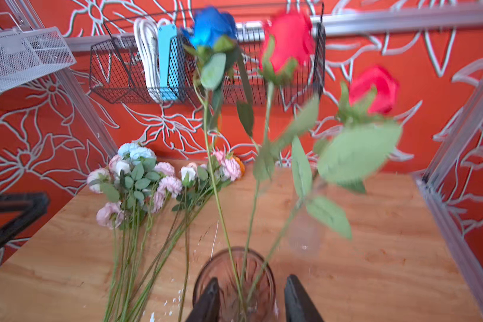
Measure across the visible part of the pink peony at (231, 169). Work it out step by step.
Real size ~ 6.4 cm
Edge pixels: (226, 159), (236, 179)
Apparent size = sqrt((236 - 226)**2 + (179 - 159)**2) = 22 px
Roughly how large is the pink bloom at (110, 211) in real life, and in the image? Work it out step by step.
Real size ~ 6.8 cm
Edge pixels: (110, 202), (110, 227)
Apparent size = 227 - 202 = 25 px
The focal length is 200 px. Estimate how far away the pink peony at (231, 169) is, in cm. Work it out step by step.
Depth = focal length * real size / apparent size = 200 * 6.4 / 22 = 58.2 cm
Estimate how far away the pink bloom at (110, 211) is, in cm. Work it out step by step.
Depth = focal length * real size / apparent size = 200 * 6.8 / 25 = 54.4 cm
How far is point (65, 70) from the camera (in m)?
0.67
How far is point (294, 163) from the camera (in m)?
0.21
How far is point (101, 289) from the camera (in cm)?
46.0
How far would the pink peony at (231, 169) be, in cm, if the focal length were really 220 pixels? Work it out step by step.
Depth = focal length * real size / apparent size = 220 * 6.4 / 22 = 64.0 cm
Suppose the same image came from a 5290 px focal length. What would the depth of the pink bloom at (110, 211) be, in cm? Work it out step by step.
Depth = focal length * real size / apparent size = 5290 * 6.8 / 25 = 1438.9 cm
